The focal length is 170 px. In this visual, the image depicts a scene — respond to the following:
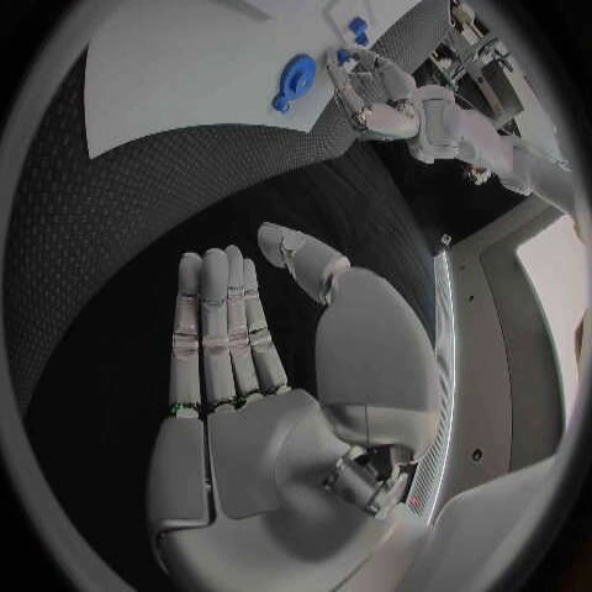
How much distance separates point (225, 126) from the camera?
15.8 centimetres

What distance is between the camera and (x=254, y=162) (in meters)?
0.265

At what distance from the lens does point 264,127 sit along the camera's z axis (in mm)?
208

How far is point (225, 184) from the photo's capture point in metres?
0.249

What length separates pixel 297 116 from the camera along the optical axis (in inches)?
9.13

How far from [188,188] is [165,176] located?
0.150ft

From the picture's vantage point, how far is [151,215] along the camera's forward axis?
161 millimetres

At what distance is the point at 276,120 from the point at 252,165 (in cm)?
8.5

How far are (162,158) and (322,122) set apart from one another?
0.354m

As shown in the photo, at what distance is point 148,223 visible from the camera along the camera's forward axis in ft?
0.545

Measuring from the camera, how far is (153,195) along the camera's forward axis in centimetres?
14.6

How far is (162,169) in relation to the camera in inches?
5.22

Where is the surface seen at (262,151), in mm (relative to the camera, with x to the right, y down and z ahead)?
(-56, -210, 255)

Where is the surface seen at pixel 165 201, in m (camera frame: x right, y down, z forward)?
(-0.171, -0.100, 0.170)

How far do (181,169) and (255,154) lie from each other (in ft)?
0.462

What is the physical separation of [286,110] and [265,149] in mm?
91

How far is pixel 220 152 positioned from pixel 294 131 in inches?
6.63

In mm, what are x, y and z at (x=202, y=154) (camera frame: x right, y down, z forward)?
(-117, -146, 166)
